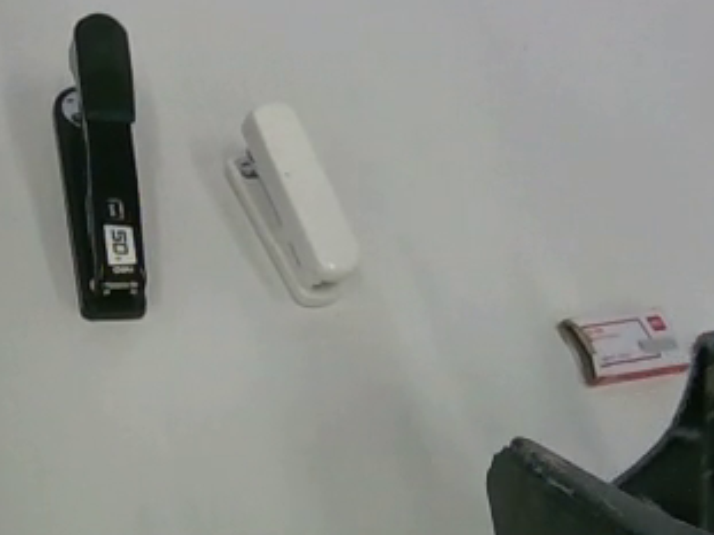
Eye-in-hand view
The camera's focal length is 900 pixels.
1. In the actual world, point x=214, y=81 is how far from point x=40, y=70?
It comes to 4.1in.
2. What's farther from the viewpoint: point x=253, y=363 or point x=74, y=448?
Point x=253, y=363 lies farther out.
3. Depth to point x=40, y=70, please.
20.0in, roughly.
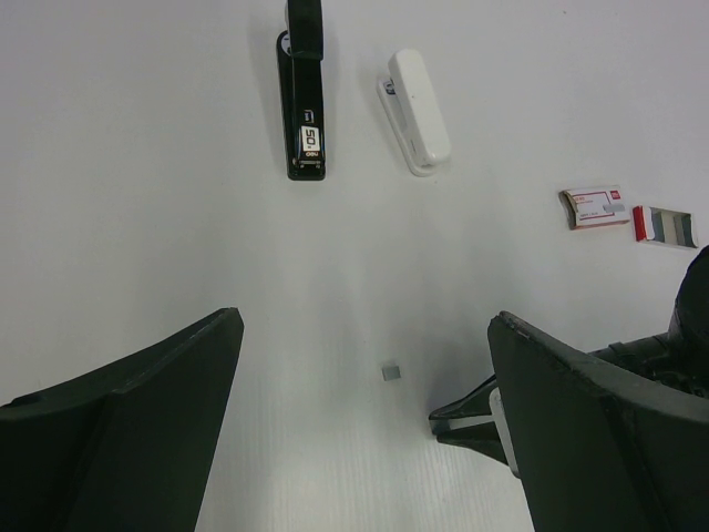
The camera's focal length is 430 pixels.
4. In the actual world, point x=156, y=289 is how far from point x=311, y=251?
It comes to 4.8in.
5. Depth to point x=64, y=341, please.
11.8in, roughly.
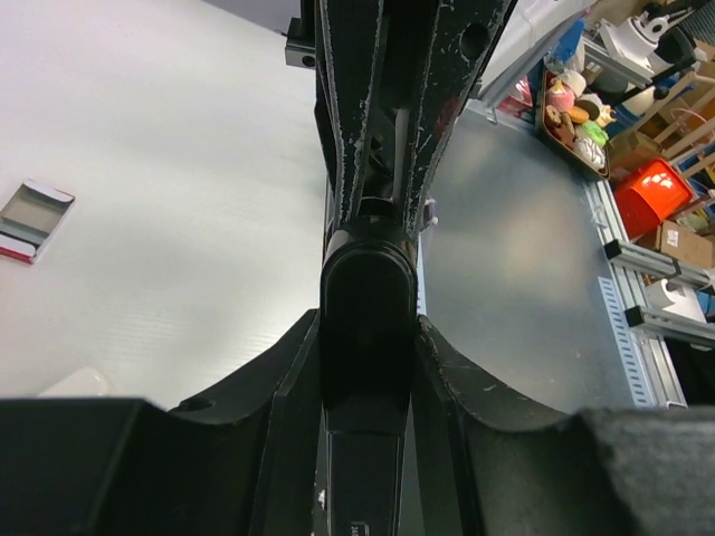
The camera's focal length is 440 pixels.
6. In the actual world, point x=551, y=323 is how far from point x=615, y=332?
It comes to 5.4in.
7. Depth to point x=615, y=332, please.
26.1in, roughly.
